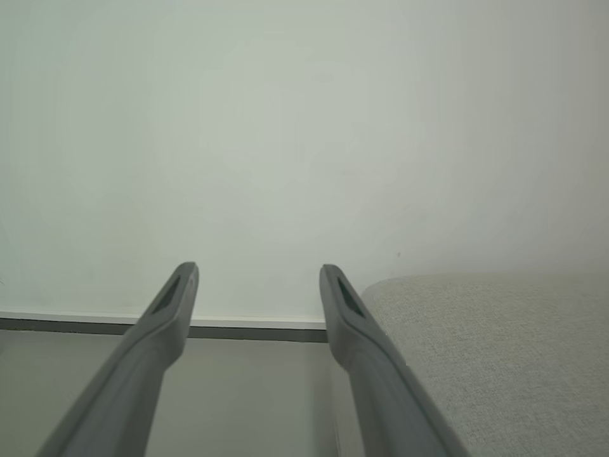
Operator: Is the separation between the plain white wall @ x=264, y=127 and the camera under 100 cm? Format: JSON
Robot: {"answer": true}
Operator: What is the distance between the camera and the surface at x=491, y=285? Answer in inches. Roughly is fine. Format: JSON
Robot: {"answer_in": 17}
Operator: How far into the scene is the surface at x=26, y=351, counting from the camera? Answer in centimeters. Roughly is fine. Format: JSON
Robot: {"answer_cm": 70}
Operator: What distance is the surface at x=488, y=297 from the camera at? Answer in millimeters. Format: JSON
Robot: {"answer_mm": 397}
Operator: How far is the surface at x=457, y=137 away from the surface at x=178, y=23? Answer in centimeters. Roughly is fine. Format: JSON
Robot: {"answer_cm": 55}
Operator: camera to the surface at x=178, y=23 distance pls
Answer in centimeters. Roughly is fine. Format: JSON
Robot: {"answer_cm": 55}
